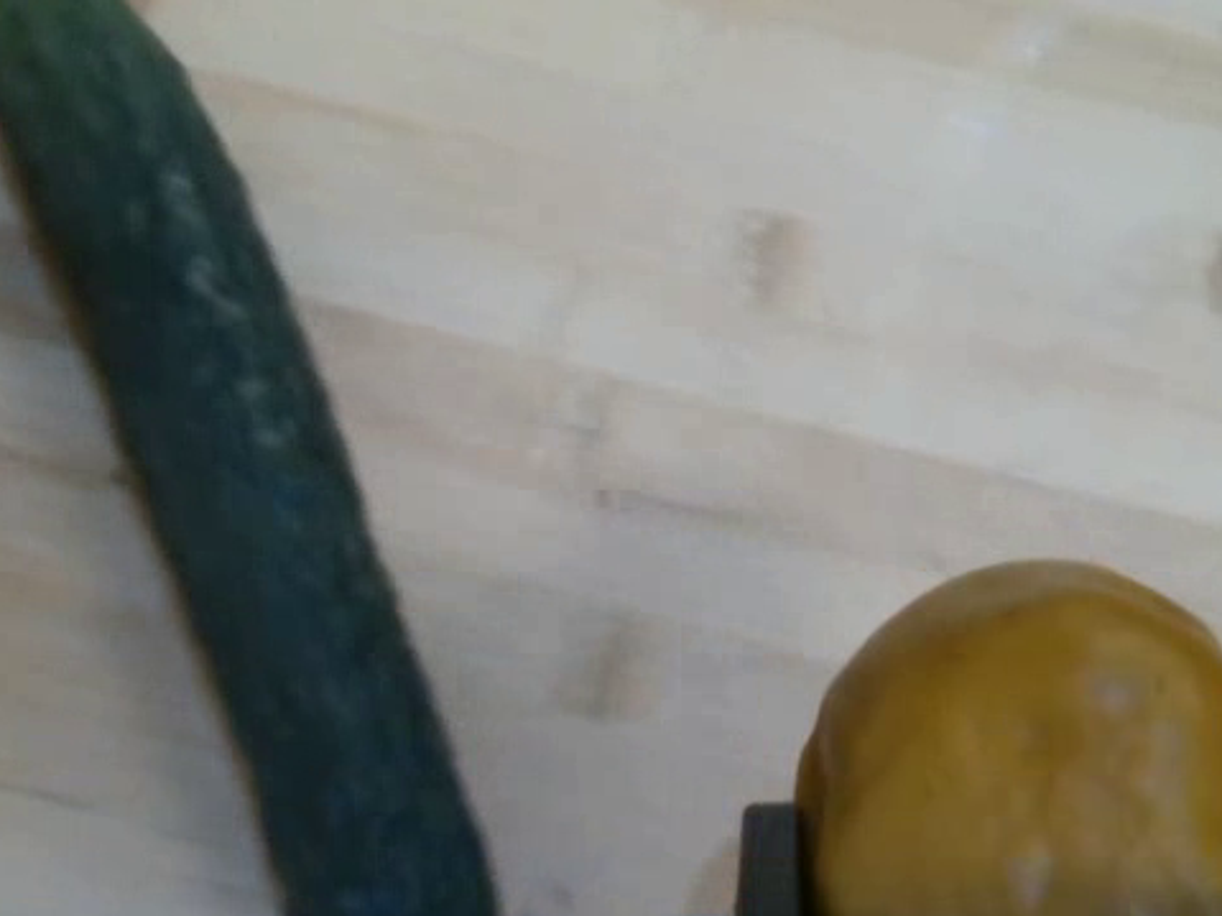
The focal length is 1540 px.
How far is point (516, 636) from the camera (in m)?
0.297
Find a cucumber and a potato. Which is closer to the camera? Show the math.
Cucumber: pixel (235, 539), depth ≈ 26.8 cm
Potato: pixel (1049, 833), depth ≈ 15.1 cm
Depths: 15.1 < 26.8
Closer: potato
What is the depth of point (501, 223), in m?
0.326
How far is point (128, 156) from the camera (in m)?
0.292
